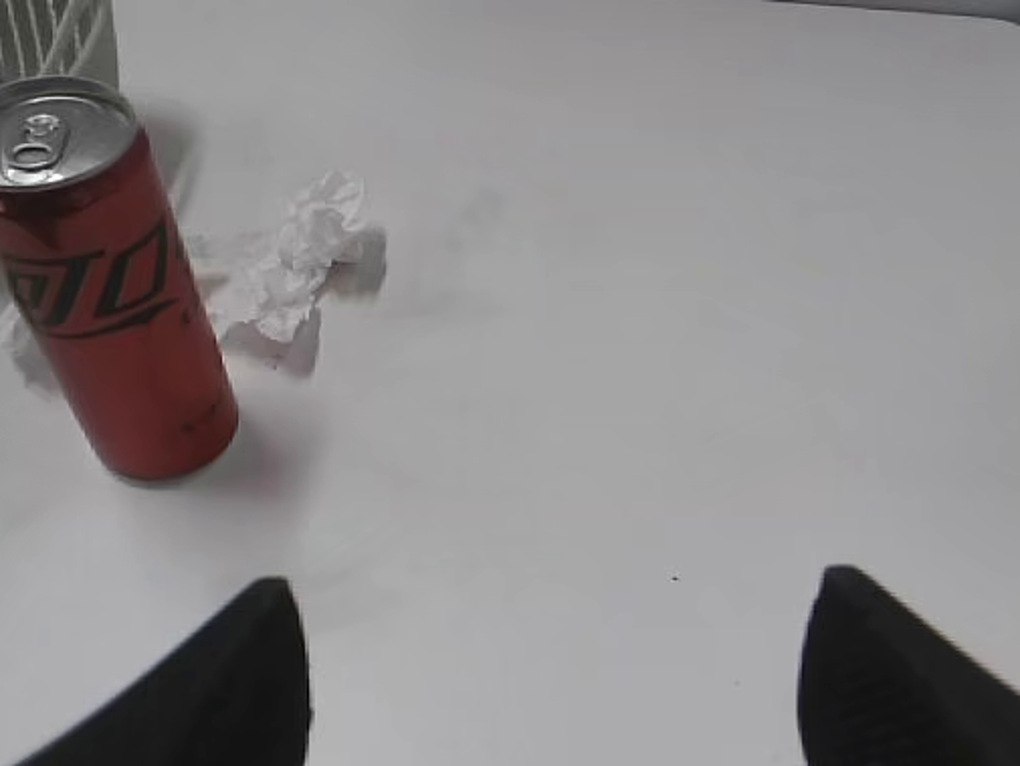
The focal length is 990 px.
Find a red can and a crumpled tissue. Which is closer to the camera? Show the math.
Red can: at (93, 273), depth: about 30.2 cm
Crumpled tissue: at (295, 251), depth: about 44.5 cm
Depths: 30.2 < 44.5
Answer: red can
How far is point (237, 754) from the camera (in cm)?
9.7
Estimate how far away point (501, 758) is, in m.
0.324
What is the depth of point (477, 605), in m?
0.359
